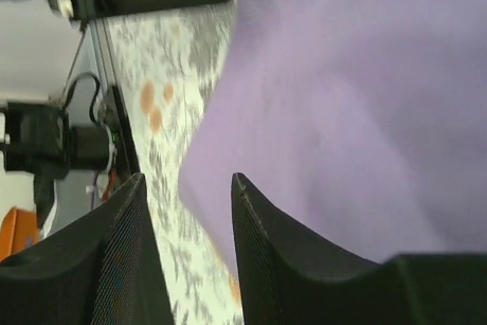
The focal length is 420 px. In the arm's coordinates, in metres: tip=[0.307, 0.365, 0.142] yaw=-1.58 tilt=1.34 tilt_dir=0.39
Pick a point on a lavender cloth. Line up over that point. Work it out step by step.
Lavender cloth: pixel (372, 98)
Where the gripper would land: (390, 194)
Offset right in the picture ≈ -0.008 m
Offset up in the picture ≈ 0.053 m
Picture right, in the arm's axes = (cos(yaw), sin(yaw)) = (cos(-1.58), sin(-1.58)) = (-0.009, -1.000)
Picture up, in the arm's axes = (-sin(yaw), cos(yaw)) = (1.000, -0.009)
Move = offset right × picture right + offset up × picture up = -0.008 × (-0.009, -1.000) + 0.053 × (1.000, -0.009) = (0.053, 0.008) m
New position = tip + move = (0.307, 0.365) + (0.053, 0.008) = (0.360, 0.373) m
Length of the move = √(0.053² + 0.008²) = 0.054 m
Lined up to begin with (within 0.02 m)? 0.054 ≥ 0.02, so no
